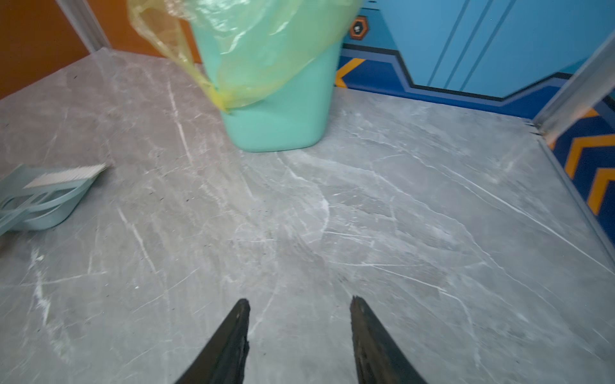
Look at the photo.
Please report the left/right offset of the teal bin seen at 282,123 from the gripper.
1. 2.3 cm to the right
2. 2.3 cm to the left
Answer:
2. 2.3 cm to the left
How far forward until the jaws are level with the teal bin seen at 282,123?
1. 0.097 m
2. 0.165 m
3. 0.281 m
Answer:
3. 0.281 m
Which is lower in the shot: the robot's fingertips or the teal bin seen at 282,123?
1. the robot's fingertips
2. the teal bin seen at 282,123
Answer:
1. the robot's fingertips
